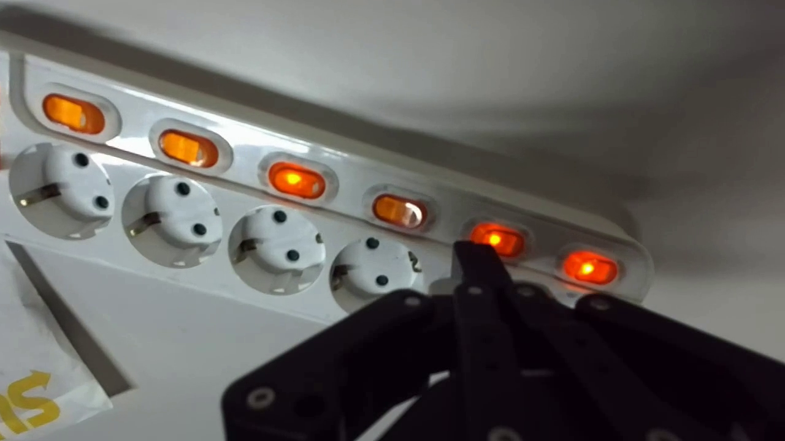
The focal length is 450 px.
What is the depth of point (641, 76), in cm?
19.1
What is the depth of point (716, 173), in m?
0.21
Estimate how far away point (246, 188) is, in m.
0.18
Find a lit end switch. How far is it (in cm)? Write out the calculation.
Position in the image: (590, 267)
Opposite edges: (562, 261), (618, 274)
Apparent span = √((618 - 562)² + (274 - 261)²) = 57 px
Actual span ≈ 2.5 cm
Distance = focal length × actual span / apparent span = 450 × 2.5 / 57 = 19.7 cm
